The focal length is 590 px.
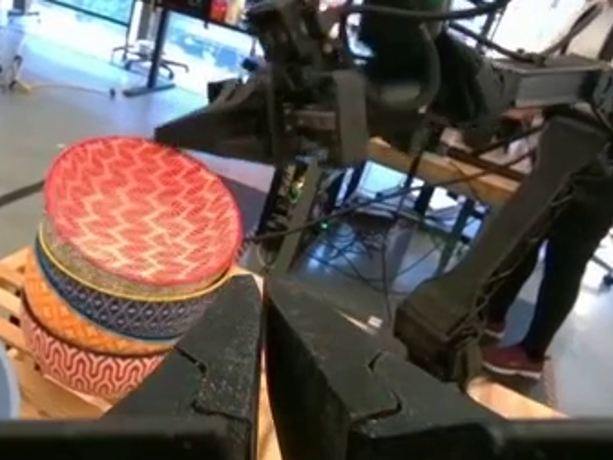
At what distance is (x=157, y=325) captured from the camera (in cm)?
32.4

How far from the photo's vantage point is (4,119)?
3.334 m

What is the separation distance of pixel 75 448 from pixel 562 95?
657mm

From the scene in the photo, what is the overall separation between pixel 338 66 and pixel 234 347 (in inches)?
14.36

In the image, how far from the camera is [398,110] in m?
0.458

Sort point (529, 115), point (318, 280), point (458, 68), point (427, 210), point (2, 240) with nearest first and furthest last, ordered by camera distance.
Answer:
point (458, 68), point (529, 115), point (2, 240), point (318, 280), point (427, 210)

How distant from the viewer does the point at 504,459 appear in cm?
3.9

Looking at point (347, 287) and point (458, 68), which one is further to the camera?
point (347, 287)

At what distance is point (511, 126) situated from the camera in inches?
22.88

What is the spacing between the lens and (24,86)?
3.972m

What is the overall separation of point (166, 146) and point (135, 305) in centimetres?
12.9

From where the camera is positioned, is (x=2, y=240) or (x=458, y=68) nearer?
(x=458, y=68)

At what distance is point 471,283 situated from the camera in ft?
2.263

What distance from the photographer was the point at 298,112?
0.396 meters

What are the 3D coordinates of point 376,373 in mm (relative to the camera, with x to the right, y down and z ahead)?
(8, 16, 71)

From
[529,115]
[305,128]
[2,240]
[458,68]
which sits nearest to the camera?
[305,128]

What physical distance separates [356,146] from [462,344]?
380 millimetres

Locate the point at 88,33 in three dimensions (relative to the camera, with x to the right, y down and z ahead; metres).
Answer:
(-1.958, -1.771, 4.998)

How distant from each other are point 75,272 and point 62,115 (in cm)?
381.1

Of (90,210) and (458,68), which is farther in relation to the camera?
(458,68)

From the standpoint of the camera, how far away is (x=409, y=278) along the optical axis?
9.774 feet

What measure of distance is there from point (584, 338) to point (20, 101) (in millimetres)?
3608

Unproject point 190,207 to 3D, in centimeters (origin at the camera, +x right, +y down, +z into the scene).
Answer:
(-7.2, -1.4, 35.9)
